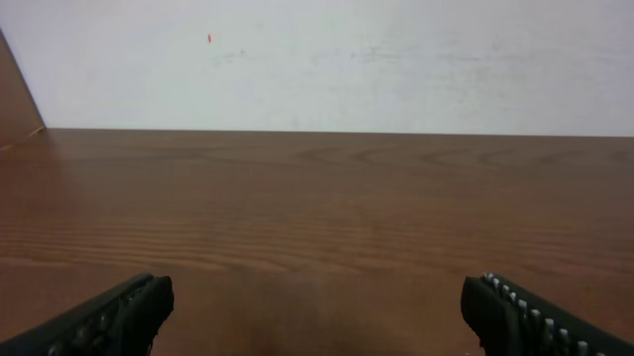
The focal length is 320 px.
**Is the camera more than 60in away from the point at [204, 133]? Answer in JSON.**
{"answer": false}

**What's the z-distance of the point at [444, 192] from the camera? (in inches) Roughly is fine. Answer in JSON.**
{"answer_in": 18}

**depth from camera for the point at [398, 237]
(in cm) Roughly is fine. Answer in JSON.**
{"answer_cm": 37}

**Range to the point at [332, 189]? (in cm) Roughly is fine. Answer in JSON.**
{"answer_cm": 45}

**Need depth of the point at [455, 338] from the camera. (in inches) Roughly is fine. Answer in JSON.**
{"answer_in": 10}

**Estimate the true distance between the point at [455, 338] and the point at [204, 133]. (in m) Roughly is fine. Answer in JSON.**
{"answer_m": 0.54}

